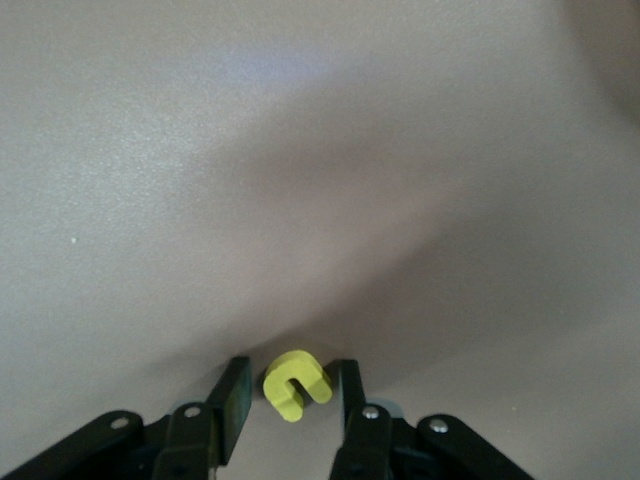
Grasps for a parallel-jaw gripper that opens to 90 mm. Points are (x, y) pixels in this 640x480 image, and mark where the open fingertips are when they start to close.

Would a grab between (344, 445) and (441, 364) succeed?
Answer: No

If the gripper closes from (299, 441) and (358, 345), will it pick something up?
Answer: No

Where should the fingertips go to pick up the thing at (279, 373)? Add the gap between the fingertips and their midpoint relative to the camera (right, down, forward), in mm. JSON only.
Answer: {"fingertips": [[248, 406], [345, 352]], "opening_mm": 46, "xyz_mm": [-11, 56, 156]}

